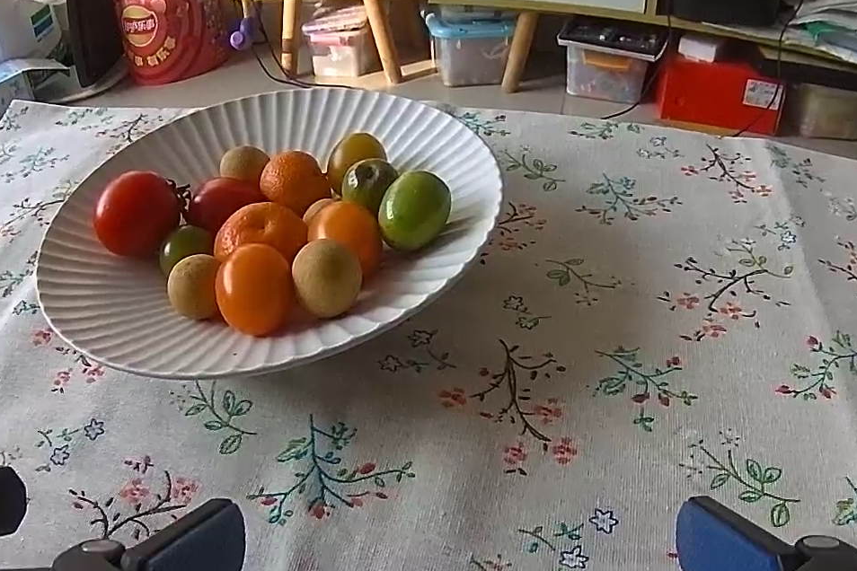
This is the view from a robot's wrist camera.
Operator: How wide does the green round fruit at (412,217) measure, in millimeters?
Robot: About 33 mm across.
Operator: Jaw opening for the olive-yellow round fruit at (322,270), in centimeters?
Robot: I'd estimate 2.4 cm.
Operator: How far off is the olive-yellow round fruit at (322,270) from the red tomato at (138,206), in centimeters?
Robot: It's about 10.4 cm.
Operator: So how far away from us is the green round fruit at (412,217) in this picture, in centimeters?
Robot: Estimated at 25.9 cm.
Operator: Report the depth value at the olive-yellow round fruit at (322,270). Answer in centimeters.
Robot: I'd say 23.2 cm.
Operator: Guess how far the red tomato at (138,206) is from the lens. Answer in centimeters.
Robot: It's roughly 26.5 cm from the lens.
